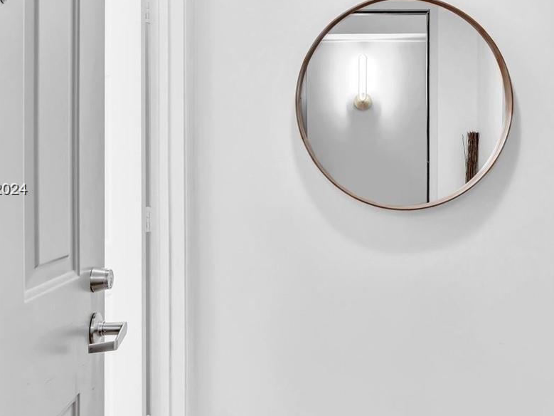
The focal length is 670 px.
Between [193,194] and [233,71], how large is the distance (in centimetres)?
46

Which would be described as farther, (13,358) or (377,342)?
(377,342)

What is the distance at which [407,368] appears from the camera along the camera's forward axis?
2377 millimetres

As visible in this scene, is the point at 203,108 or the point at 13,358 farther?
the point at 203,108

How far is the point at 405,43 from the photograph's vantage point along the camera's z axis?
92.1 inches

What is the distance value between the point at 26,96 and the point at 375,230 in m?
1.63

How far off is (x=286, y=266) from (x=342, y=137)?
502 millimetres

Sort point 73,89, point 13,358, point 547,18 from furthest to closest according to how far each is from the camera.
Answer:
point 547,18, point 73,89, point 13,358

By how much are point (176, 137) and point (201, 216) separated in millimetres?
301

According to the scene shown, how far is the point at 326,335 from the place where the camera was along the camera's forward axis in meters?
2.42

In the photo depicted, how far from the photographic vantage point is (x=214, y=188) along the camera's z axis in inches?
96.3

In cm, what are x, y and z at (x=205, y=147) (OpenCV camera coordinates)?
(-25, -22, 244)

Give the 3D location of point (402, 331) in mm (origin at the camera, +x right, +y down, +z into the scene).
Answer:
(453, 441, 2375)

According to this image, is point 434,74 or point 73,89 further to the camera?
point 434,74

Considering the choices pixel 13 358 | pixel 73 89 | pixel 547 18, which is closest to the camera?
pixel 13 358

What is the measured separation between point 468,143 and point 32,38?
5.58 ft

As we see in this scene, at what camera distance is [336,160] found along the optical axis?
238cm

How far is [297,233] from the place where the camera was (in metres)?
2.42

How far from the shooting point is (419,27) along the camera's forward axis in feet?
7.61

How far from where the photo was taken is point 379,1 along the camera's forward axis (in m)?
2.30

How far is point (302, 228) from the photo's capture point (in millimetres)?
2415

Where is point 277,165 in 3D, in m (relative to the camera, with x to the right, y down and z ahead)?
(0.01, -0.15, 2.42)

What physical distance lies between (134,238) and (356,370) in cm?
90
